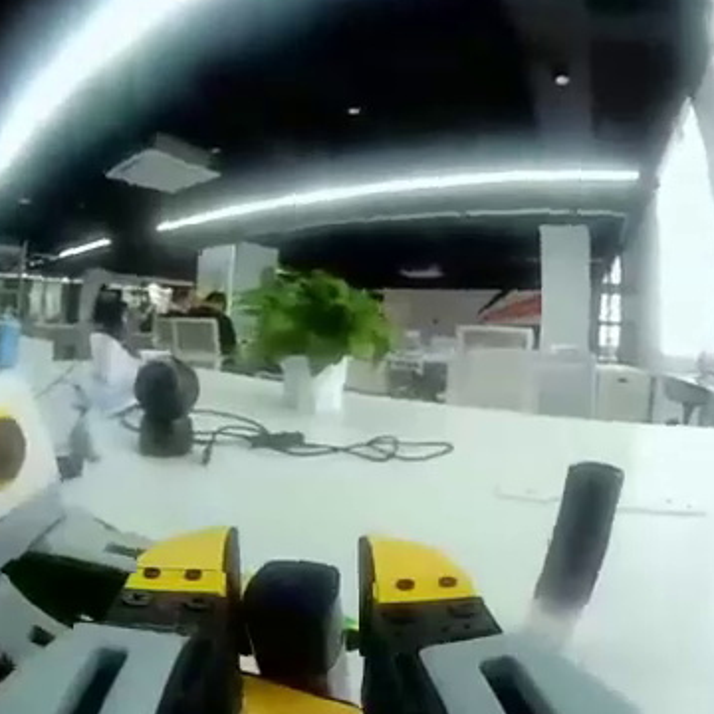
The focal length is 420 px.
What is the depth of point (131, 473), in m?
0.461
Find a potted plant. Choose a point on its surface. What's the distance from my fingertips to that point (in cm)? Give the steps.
Where the fingertips would meet: pixel (350, 506), depth ≈ 12.8 cm
Potted plant: pixel (316, 324), depth ≈ 85.9 cm
Forward = object depth - fingertip depth = 85.9 - 12.8 = 73.1 cm
Right of the fingertips ≈ -1.0 cm
Down from the fingertips ≈ -7.6 cm
Straight-line distance = √(forward² + right² + down²) = √(73.1² + (-1.0)² + (-7.6)²) = 73.5 cm
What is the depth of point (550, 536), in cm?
33.3
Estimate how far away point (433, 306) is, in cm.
527.4
